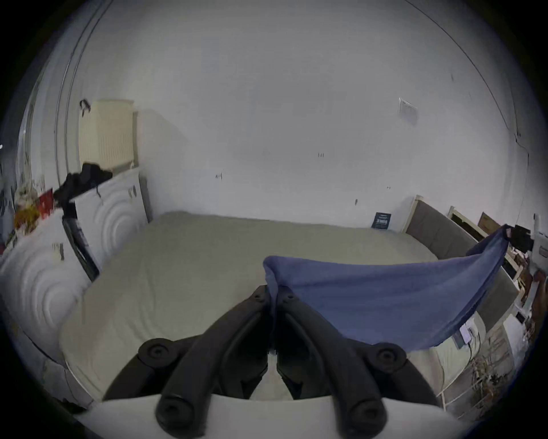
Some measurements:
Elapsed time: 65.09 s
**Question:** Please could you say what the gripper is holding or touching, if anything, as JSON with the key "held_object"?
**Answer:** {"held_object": "blue-purple cloth"}

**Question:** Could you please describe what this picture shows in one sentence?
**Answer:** A wide-angle view shows a black robotic gripper with a piece of blue-purple fabric stretched out above a large surface covered in a beige sheet, against a plain pale wall.

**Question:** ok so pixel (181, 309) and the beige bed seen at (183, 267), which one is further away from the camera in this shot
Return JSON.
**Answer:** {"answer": "beige bed seen at (183, 267)"}

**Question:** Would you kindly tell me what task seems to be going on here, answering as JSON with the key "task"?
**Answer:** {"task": "handling a piece of cloth, possibly to spread or fold it"}

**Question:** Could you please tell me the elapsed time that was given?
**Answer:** The elapsed time given is 65.09 s.

